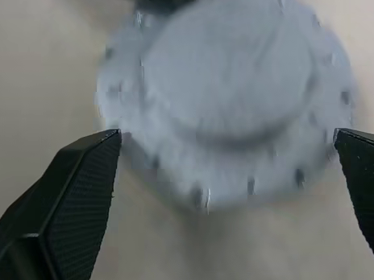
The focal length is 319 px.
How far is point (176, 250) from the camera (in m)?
0.115
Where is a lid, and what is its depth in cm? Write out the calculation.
Position in the image: (231, 73)
Endpoints: (124, 140), (343, 46)
Apparent span = sqrt((343 - 124)^2 + (140 - 46)^2) = 238 px
True span ≈ 8.2 cm
Distance from the camera = focal length * true span / apparent span = 319 * 8.2 / 238 = 11.0 cm
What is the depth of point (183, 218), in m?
0.119
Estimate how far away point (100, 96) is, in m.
0.110
